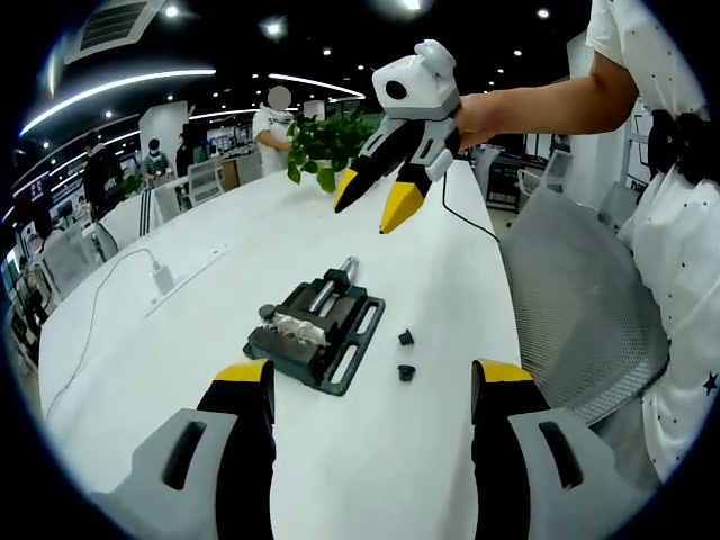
1. Looking at this photo, what's the depth of the point at 394,110? Answer in a sentence.
I'd estimate 215 millimeters.
2. what depth is the point at 370,205 at
Answer in a sentence.
That's 688 millimeters.
3. Say the depth of the point at 411,109. Tell me briefly.
Close to 201 millimeters.
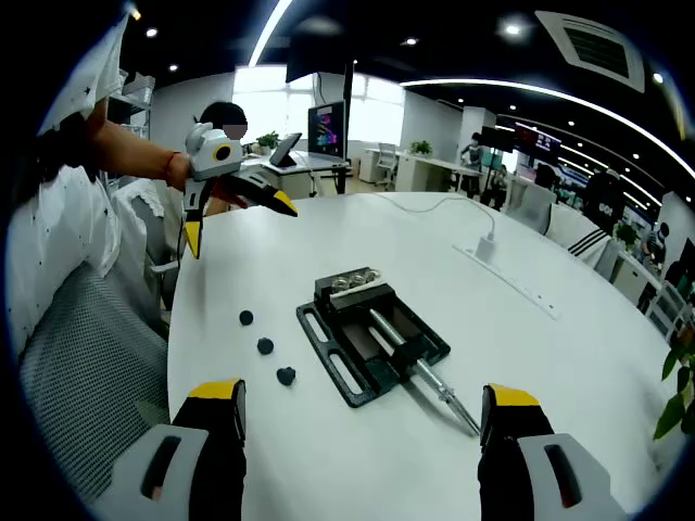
4. Looking at this photo, what's the depth of the point at 310,90? Answer in a sentence.
I'd estimate 3276 millimeters.
5. what depth is the point at 290,373 at
Answer in a sentence.
That's 203 millimeters.
6. Say the depth of the point at 441,384. Tell me briefly.
Close to 176 millimeters.
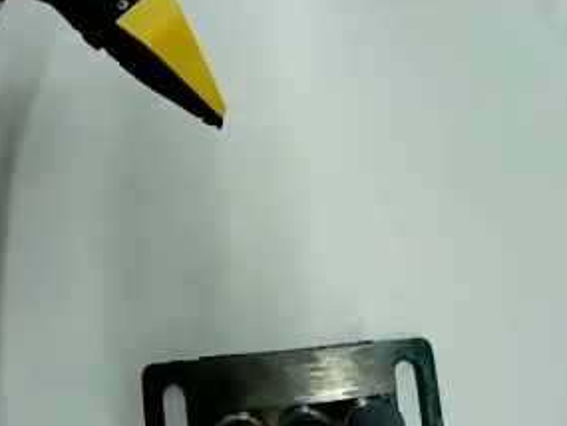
7. Looking at this photo, what's the depth of the point at 86,78? Answer in a sentence.
I'd estimate 263 millimeters.
8. what depth is the point at 10,405 at
Answer in a sentence.
That's 175 millimeters.
9. Say the depth of the point at 12,347. Tell me briefly.
Close to 189 millimeters.
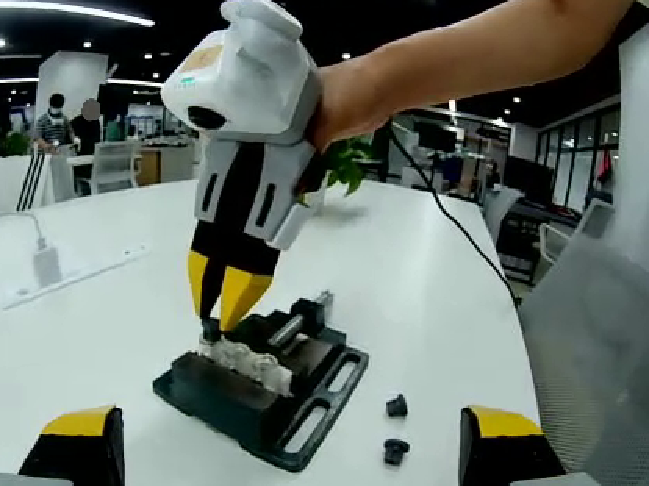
10. Looking at this photo, what's the depth of the point at 118,357? Answer in a sentence.
I'd estimate 246 millimeters.
11. what depth is the point at 61,310 at
Answer in a sentence.
That's 290 millimeters.
12. Say the depth of the point at 448,157. Tell me briefly.
Close to 4219 millimeters.
